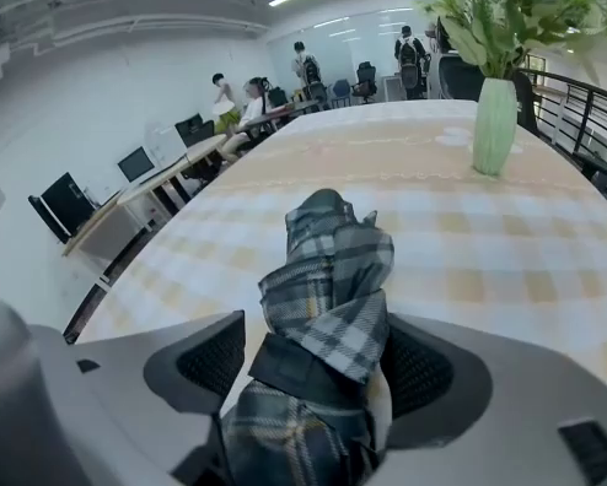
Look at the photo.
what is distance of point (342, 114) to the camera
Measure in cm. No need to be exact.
60 cm

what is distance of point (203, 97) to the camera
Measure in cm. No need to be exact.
269 cm

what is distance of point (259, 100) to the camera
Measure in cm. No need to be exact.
195 cm

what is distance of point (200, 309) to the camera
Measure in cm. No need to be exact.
18 cm

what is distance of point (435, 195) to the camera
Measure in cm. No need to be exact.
19 cm

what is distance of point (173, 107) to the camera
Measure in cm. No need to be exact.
231 cm

